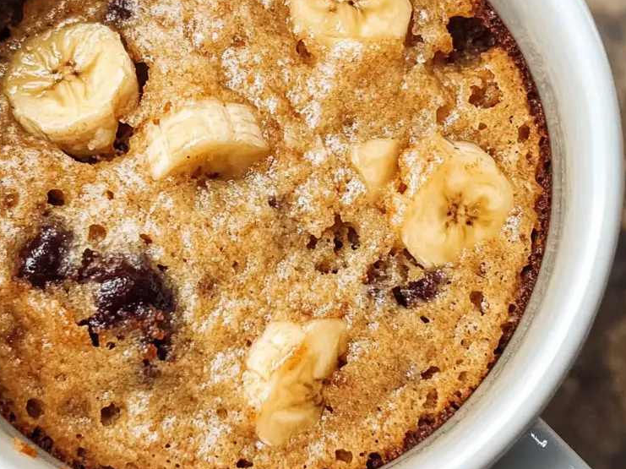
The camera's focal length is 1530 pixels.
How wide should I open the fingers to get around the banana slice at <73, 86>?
About 0.017m.

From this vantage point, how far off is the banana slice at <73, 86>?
About 0.197m.

